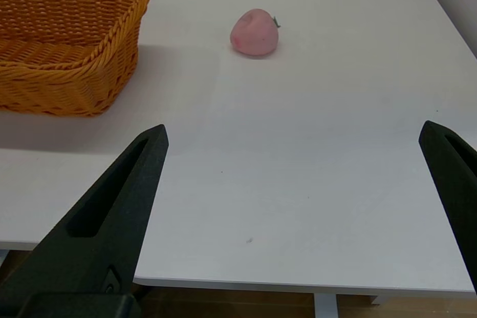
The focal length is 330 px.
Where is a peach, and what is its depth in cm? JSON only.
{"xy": [254, 32], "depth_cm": 39.4}
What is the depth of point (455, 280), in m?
0.236
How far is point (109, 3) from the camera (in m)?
0.390
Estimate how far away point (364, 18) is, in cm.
49.4
